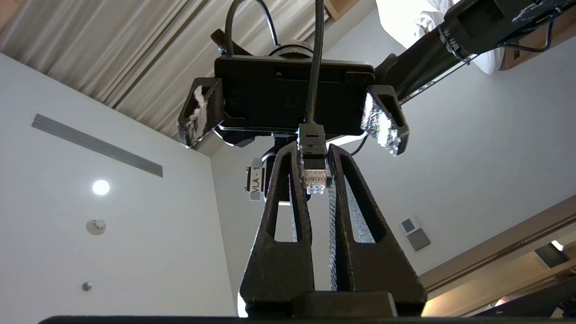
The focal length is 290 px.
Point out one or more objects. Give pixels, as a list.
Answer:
- clear clip connector (314, 177)

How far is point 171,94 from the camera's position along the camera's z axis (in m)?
2.24

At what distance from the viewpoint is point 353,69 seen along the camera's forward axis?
0.23m

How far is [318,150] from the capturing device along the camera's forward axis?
0.12m

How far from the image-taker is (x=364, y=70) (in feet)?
0.74
